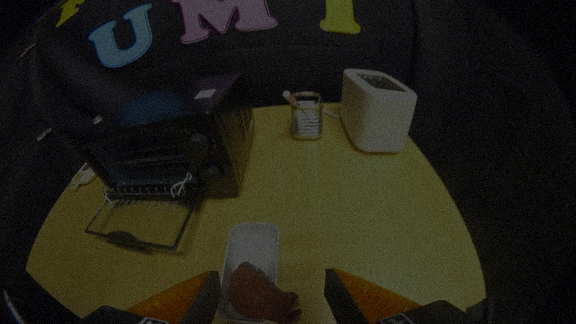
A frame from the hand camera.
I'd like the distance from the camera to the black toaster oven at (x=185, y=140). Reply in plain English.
The camera depth at the black toaster oven at (x=185, y=140) is 29.5 centimeters.

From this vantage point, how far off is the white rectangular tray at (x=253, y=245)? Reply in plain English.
The depth of the white rectangular tray at (x=253, y=245) is 27.8 centimeters.

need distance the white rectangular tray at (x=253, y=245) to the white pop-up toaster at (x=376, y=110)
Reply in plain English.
A string stretched from the white rectangular tray at (x=253, y=245) to the white pop-up toaster at (x=376, y=110) would measure 35.0 centimeters.

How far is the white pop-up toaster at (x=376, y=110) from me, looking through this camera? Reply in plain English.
The photo places the white pop-up toaster at (x=376, y=110) at a depth of 38.4 centimeters.

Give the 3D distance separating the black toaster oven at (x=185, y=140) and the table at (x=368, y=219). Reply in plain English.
distance from the black toaster oven at (x=185, y=140) to the table at (x=368, y=219) is roughly 31.6 centimeters

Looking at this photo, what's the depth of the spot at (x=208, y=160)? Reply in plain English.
From the lens, the spot at (x=208, y=160) is about 32.6 centimeters away.

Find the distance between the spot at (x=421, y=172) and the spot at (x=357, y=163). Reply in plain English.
The estimated distance from the spot at (x=357, y=163) to the spot at (x=421, y=172) is 14.8 centimeters.

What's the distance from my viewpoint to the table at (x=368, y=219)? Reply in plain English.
The z-distance from the camera to the table at (x=368, y=219) is 31.3 centimeters.

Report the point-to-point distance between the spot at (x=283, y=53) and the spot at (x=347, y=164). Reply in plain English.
The Euclidean distance from the spot at (x=283, y=53) to the spot at (x=347, y=164) measures 55.3 centimeters.

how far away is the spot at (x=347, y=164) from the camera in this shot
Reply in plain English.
The spot at (x=347, y=164) has a depth from the camera of 43.0 centimeters.

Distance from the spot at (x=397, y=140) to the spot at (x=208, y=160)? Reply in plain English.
The 3D distance between the spot at (x=208, y=160) and the spot at (x=397, y=140) comes to 38.5 centimeters.

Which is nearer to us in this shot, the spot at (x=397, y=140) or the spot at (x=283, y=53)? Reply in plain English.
Comparing the spot at (x=397, y=140) and the spot at (x=283, y=53), the smaller distance from the camera belongs to the spot at (x=397, y=140).

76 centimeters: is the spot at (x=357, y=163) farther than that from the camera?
No.

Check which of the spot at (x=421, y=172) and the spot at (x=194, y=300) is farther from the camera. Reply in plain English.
Comparing how far the spot at (x=421, y=172) and the spot at (x=194, y=300) are from the camera, the farther is the spot at (x=421, y=172).

